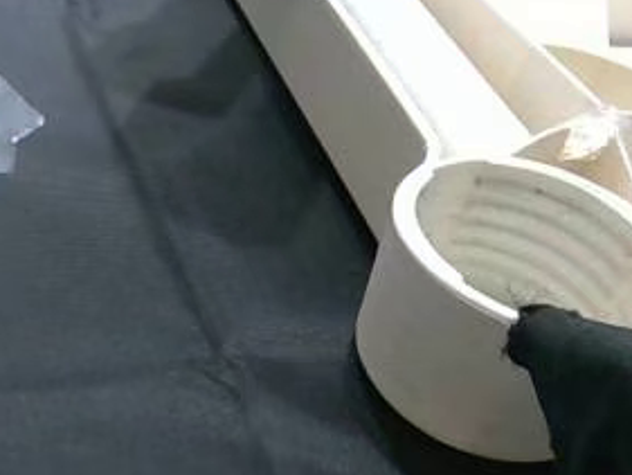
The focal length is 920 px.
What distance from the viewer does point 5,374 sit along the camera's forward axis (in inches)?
6.59

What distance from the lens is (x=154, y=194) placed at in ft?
0.74

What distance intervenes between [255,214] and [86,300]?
0.06 meters

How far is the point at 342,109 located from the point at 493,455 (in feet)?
0.34

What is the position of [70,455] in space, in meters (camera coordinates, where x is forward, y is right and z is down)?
(0.156, -0.044, 0.039)

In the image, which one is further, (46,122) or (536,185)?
(46,122)

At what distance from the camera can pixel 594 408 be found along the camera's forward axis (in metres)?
0.09

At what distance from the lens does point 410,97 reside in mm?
224

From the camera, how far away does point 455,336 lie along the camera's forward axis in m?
0.17

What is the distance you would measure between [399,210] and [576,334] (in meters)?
0.09

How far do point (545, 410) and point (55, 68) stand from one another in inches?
8.19

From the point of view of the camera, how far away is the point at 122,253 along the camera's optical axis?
205mm

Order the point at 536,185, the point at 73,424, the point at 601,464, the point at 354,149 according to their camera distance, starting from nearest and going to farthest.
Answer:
the point at 601,464 < the point at 73,424 < the point at 536,185 < the point at 354,149

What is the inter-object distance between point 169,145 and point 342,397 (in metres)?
0.10

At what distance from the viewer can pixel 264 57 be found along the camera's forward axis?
307 millimetres

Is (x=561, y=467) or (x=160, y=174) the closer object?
(x=561, y=467)

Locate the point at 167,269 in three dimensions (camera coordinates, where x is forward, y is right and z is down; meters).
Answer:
(0.204, -0.034, 0.007)

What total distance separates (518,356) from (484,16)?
0.17m

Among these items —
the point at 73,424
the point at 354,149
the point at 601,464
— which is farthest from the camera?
the point at 354,149

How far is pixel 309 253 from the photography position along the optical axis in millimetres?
222

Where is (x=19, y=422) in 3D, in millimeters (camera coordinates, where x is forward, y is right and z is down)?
(159, -54, 34)

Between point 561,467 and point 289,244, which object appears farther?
point 289,244

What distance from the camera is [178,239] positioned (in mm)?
214
